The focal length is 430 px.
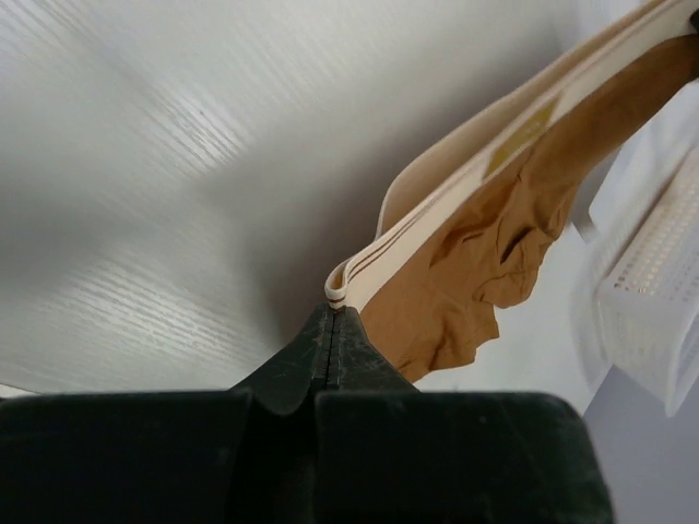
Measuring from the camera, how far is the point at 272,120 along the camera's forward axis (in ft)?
0.61

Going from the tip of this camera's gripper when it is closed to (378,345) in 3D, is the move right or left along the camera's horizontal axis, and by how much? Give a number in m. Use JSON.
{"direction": "right", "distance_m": 0.022}

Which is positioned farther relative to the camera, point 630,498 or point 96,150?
point 630,498

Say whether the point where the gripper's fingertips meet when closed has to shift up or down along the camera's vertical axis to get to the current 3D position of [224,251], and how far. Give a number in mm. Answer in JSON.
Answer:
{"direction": "up", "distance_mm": 24}

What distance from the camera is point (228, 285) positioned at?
0.20 meters

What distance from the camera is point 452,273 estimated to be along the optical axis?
298mm

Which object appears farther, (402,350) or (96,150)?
(402,350)

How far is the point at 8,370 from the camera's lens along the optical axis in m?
0.15

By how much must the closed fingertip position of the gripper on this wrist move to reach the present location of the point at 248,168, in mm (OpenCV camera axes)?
(-40, -60, 37)

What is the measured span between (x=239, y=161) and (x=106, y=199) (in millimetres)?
54

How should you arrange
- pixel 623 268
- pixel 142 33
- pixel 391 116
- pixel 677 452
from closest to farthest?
pixel 142 33 → pixel 391 116 → pixel 623 268 → pixel 677 452

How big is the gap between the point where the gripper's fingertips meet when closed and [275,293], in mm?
76

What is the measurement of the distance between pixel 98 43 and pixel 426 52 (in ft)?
0.52

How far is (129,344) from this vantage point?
179 mm

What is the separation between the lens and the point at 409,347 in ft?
0.95

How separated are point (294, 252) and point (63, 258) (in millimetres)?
98

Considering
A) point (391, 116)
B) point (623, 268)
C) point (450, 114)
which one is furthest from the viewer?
point (623, 268)

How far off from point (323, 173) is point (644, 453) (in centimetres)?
73.9

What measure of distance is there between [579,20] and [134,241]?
13.13 inches

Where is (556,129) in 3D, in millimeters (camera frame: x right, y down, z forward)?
(132, -90, 275)

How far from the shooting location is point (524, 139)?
213 mm

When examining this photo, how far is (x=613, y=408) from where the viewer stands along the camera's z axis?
2.334 ft

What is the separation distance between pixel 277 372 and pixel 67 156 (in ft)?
0.38

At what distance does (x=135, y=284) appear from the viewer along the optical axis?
0.565 ft

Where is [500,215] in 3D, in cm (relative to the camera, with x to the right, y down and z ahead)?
(10.3, -3.6, 29.5)

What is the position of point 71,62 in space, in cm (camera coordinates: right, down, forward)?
(-9.1, -6.6, 13.6)

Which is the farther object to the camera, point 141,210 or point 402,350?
point 402,350
